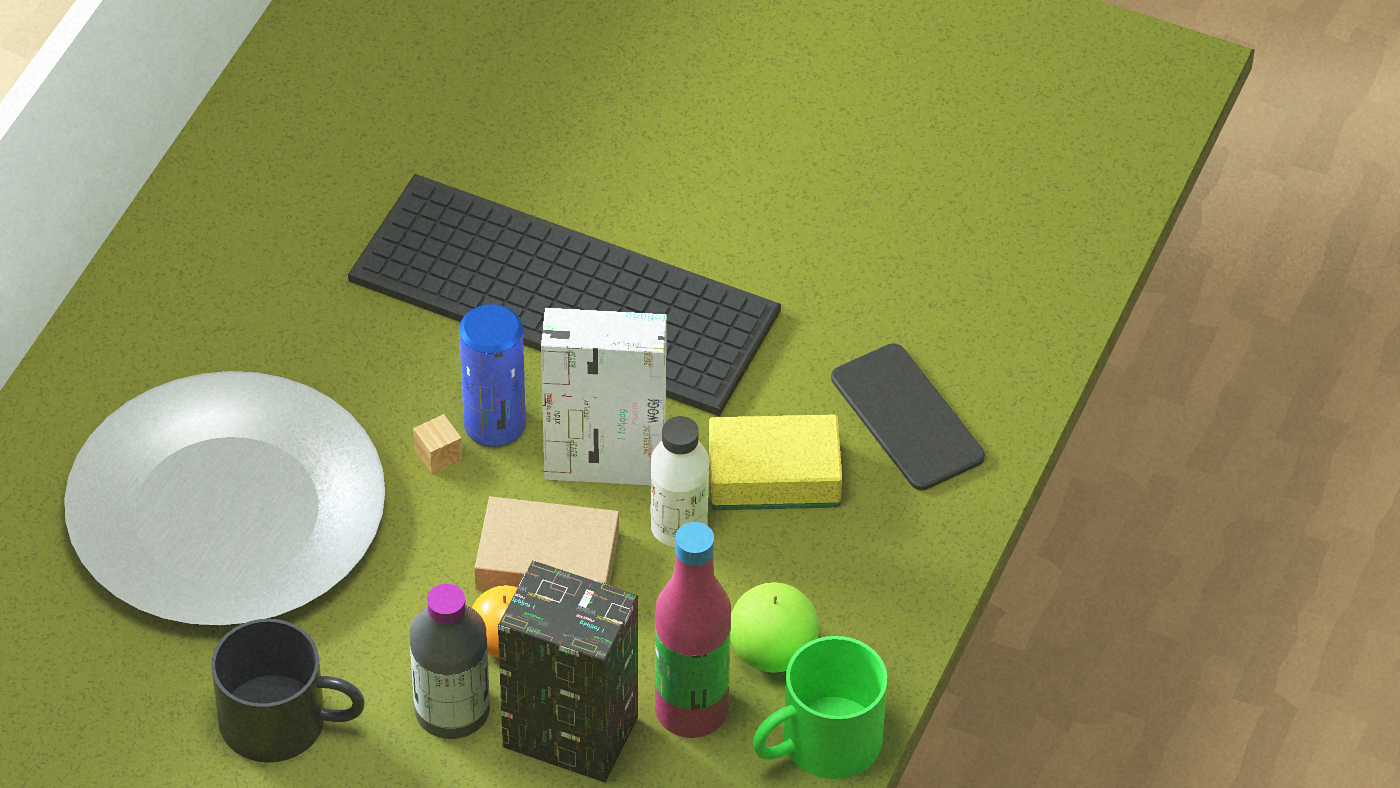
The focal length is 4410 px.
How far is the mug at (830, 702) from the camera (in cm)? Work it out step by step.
Actual span ≈ 11.2 cm
Opposite edges: (808, 771), (852, 639)
Span in the image = √((852 − 808)² + (771 − 639)²) = 139 px
Distance = focal length × actual span ÷ span in the image = 4410 × 11.2 ÷ 139 = 355.3 cm
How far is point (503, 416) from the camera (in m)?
3.730
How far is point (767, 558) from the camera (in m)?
3.694
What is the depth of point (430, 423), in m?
3.741
